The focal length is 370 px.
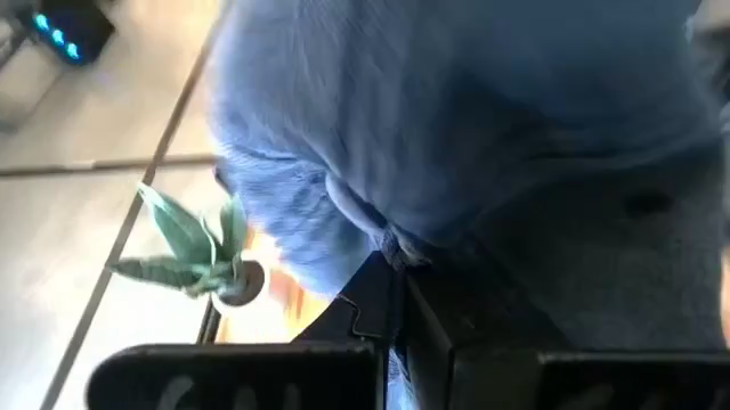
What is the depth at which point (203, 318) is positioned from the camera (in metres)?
0.603

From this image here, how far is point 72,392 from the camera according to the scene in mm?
1525

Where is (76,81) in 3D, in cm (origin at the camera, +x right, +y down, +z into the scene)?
(-220.5, -96.2, 277.0)

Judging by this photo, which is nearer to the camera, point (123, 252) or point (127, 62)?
point (123, 252)

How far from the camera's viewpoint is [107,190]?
2.097m

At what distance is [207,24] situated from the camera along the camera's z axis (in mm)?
2767

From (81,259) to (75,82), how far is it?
5.480 feet

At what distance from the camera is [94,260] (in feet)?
6.104

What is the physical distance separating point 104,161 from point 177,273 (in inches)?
89.63

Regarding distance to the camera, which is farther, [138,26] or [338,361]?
[138,26]

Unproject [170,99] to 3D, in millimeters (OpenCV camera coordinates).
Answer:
(-1287, -709, 2395)

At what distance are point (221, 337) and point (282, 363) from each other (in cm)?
62.8

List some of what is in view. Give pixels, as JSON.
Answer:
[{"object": "hat", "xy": [479, 125]}]

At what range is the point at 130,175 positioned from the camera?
2117mm

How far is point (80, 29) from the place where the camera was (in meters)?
2.728

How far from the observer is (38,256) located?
1.956 meters

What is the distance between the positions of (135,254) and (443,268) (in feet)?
6.868

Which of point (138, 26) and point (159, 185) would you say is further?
point (138, 26)
